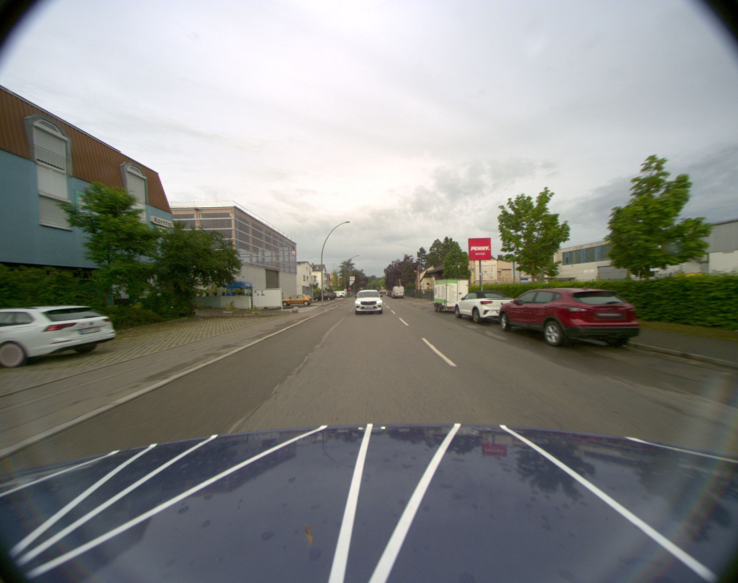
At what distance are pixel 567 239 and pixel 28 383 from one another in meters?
22.3

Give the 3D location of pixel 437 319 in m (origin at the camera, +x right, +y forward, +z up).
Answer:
(3.69, 14.23, -1.39)

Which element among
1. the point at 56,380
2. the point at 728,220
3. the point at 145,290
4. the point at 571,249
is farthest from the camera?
the point at 571,249

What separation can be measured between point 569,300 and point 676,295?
4.70 m

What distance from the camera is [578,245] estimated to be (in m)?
55.7

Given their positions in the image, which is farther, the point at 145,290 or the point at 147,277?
the point at 147,277

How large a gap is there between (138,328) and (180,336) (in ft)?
17.4

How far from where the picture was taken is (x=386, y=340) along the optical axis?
28.3 feet

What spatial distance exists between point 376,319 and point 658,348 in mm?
10912

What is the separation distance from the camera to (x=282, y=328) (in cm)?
1258

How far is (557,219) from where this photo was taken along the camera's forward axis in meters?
15.2

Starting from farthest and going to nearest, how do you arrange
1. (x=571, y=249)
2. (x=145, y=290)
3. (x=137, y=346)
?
(x=571, y=249)
(x=145, y=290)
(x=137, y=346)

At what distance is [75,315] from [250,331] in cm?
524

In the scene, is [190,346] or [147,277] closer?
[190,346]

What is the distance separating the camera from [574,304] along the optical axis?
661 centimetres

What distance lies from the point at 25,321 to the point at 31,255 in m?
9.55

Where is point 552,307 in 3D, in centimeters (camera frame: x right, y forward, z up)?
(503, 716, -37)

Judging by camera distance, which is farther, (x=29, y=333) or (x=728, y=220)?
(x=728, y=220)

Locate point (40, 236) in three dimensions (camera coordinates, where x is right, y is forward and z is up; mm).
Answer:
(-15762, 12368, 2752)

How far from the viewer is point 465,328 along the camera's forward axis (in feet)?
36.4

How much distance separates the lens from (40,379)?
18.3 feet

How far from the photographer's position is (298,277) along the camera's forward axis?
6618 cm

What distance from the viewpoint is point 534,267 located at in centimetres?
1605
